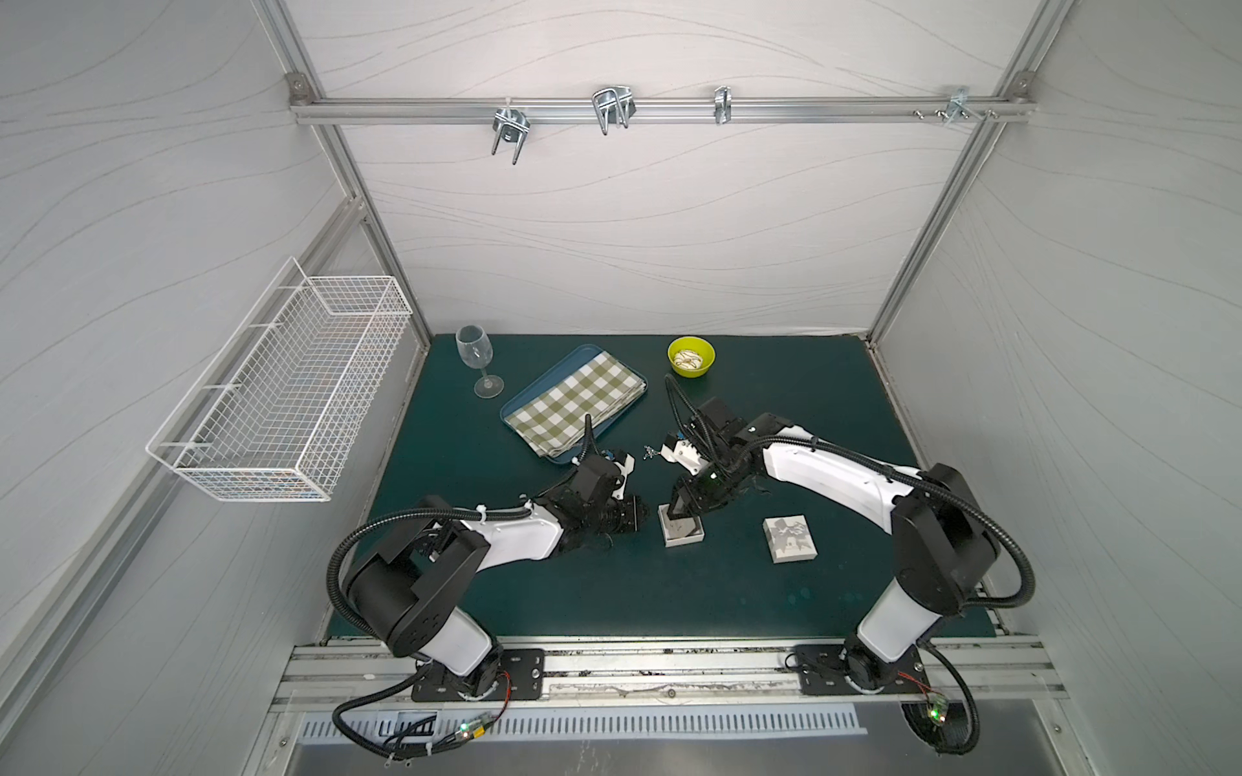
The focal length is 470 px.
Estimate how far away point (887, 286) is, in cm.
115.6
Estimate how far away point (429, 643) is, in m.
0.469
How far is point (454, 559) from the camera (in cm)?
46.1
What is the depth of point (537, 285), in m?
1.137
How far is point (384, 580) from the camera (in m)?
0.460
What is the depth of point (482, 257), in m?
1.064
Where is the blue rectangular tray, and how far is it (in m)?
(551, 380), 1.141 m
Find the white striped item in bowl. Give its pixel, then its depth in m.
(687, 359), 1.154 m
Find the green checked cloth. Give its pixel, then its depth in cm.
(552, 423), 105.9 cm
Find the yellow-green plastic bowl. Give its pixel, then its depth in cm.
(705, 349), 116.5 cm
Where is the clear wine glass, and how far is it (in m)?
(473, 345), 0.997 m
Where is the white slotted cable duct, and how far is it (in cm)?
(397, 728), 73.1 cm
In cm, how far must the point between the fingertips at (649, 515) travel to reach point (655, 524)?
3.1
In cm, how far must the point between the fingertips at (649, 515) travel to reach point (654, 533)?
4.1
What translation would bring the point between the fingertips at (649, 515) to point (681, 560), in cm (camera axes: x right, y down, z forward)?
5.9, 7.9, -1.9
